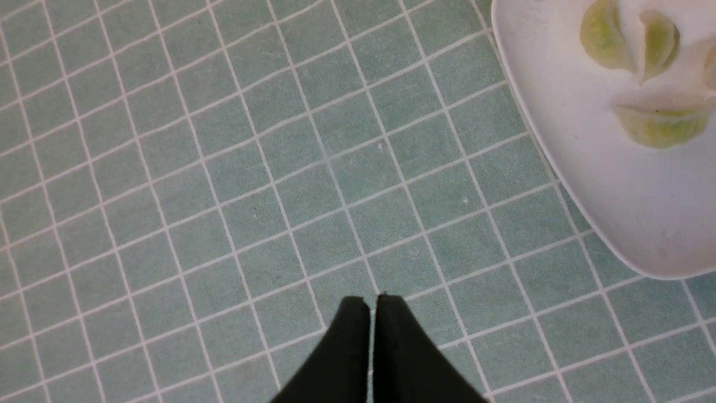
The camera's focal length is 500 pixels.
<question>Could you tell me how far apart the plate near column 587, row 184 and point column 211, row 125 really are, in millimetres? Roughly is fine.</question>
<answer>Roughly 283 mm</answer>
<question>Point column 403, row 254 and point column 28, row 123: which one is nearer to the camera?</question>
<answer>Point column 403, row 254</answer>
<question>Give me the depth of the plate near column 587, row 184. (Unit: millimetres) Roughly is fine.</question>
<answer>Roughly 336 mm</answer>
<question>How far away from the viewer does point column 395, row 37 sit, in millimetres? Roughly is fine.</question>
<answer>Roughly 382 mm</answer>
<question>If you stretched a string from point column 403, row 254 straight to point column 697, row 138, how long would it be, in millimetres? Roughly is fine.</question>
<answer>Roughly 207 mm</answer>
